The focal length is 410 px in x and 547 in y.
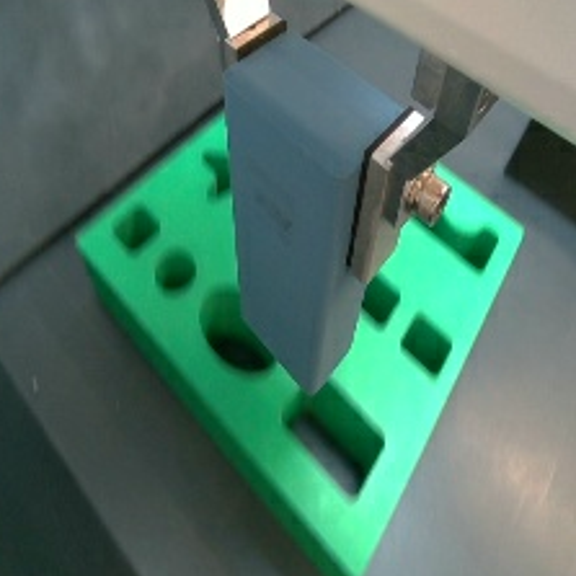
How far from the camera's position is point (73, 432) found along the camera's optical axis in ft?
0.854

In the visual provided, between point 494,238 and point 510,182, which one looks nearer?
point 494,238

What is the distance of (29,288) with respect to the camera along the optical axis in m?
0.304

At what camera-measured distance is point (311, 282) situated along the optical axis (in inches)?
5.32

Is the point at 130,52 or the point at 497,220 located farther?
the point at 130,52

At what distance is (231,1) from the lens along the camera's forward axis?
0.122m

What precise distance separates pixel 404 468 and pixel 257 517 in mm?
92

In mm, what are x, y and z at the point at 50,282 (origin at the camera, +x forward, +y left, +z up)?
(307, 183, 3)

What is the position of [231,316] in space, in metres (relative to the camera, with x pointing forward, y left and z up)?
(0.278, 0.039, -0.015)

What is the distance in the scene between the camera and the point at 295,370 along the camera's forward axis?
175 millimetres

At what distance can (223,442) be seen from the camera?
0.249m

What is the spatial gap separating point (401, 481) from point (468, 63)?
0.183 metres

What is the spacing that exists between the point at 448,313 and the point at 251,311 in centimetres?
14.7

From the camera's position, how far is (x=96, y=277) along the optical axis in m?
0.272

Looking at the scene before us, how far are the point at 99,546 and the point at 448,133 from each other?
0.230 meters

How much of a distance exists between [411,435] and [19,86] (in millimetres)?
330

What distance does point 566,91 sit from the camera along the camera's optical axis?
0.062 metres

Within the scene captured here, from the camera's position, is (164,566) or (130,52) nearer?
(164,566)

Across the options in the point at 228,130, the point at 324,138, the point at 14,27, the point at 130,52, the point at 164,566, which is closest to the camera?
the point at 324,138

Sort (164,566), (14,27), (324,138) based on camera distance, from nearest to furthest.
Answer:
(324,138)
(164,566)
(14,27)

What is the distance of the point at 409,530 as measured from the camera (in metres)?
0.252

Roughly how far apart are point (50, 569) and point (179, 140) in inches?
11.23

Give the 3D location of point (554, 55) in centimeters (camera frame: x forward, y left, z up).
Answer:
(6.1, -4.1, 2.7)
